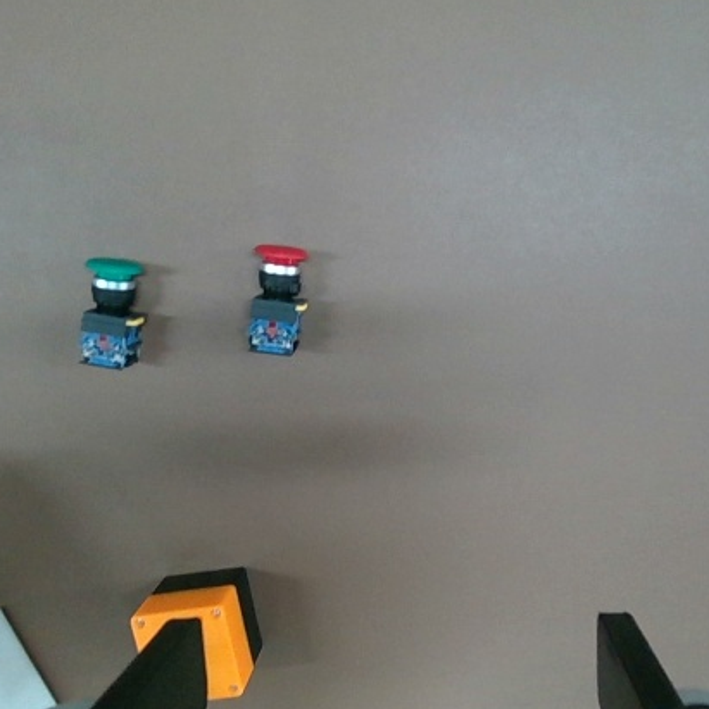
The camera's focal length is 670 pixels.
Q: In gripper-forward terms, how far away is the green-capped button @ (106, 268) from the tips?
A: 32.6cm in the pointing direction.
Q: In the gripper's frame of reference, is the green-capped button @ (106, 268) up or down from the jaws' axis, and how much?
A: Move 10.6cm up.
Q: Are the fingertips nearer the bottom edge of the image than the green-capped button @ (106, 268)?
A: Yes.
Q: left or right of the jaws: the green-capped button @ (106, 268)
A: The answer is left.
